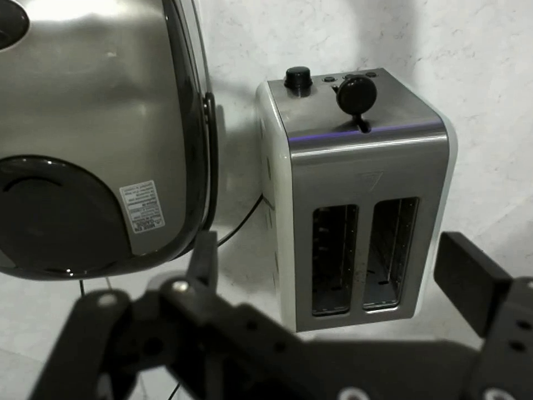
I need the width of the lever. 3.2 cm
From the camera, how far is the lever? 32.7 cm
What depth does the camera see the toaster at? 33.1 cm
